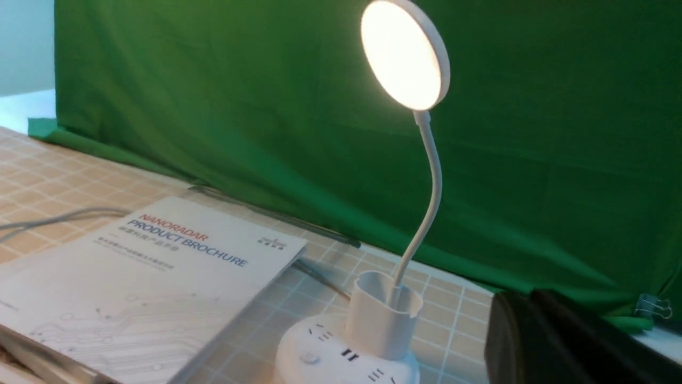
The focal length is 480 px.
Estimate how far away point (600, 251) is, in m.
0.614
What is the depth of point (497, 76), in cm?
59.2
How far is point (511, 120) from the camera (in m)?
0.602
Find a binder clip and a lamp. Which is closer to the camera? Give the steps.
Binder clip: at (652, 307), depth ~ 60.9 cm
Lamp: at (339, 350), depth ~ 45.1 cm
Depths: 45.1 < 60.9
Closer: lamp
